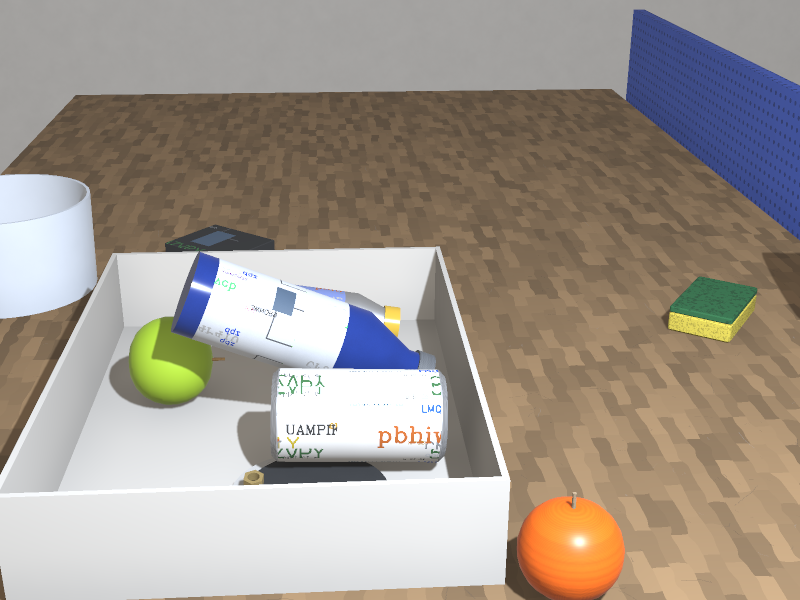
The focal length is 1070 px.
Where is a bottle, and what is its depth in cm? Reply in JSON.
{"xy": [284, 322], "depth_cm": 77.0}
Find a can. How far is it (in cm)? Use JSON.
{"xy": [358, 415], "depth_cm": 73.2}
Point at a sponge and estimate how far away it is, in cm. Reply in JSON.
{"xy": [712, 309], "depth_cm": 99.1}
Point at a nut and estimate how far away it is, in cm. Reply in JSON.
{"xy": [253, 476], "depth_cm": 74.0}
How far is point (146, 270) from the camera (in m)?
0.981
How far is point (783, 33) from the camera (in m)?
3.826
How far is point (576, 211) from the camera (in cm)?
133.5
